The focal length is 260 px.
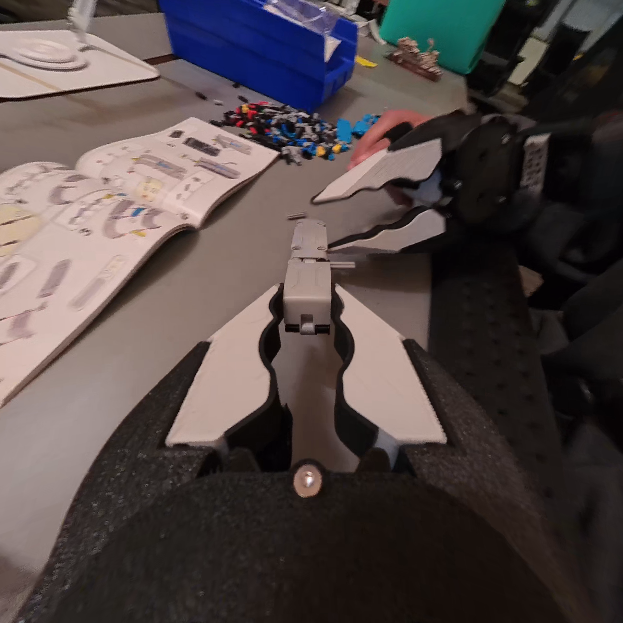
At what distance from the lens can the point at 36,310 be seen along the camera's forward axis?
0.17 meters

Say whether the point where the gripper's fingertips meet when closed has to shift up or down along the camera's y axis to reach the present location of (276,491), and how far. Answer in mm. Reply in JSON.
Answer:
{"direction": "down", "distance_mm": 49}

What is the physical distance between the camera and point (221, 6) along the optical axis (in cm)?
38.4

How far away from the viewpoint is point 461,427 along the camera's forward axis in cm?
6.5

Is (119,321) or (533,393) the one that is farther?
(533,393)

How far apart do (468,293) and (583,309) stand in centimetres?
12.7

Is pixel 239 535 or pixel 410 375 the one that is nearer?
pixel 239 535

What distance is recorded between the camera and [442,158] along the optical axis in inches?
7.84

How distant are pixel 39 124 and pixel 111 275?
0.792 feet

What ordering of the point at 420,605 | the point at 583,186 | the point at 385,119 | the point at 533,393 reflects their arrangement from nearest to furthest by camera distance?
the point at 420,605 < the point at 583,186 < the point at 533,393 < the point at 385,119

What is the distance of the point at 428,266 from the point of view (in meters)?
0.30

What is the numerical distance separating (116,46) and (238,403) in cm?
64.7

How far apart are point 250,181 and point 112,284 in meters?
0.19

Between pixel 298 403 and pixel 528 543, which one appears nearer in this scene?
pixel 528 543

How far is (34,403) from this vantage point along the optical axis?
0.14m

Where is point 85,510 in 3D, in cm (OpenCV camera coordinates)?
(-4.3, 3.8, 5.0)

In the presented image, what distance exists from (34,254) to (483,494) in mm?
269

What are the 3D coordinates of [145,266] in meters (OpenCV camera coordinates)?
(-0.133, -0.036, 0.210)

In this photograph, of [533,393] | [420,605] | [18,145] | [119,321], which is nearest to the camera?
[420,605]

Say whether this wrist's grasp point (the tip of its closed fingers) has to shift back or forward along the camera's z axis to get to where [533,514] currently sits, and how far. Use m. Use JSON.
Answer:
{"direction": "back", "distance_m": 0.102}

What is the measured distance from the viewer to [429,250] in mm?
229

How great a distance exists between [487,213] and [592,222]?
0.20 metres

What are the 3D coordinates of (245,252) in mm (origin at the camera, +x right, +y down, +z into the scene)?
(-62, -55, 244)

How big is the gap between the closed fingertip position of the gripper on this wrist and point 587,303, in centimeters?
30.4

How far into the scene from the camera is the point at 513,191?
0.21m

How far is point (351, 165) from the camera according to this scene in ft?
0.77

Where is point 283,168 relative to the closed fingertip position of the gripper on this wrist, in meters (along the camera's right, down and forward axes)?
(-0.037, -0.173, 0.189)
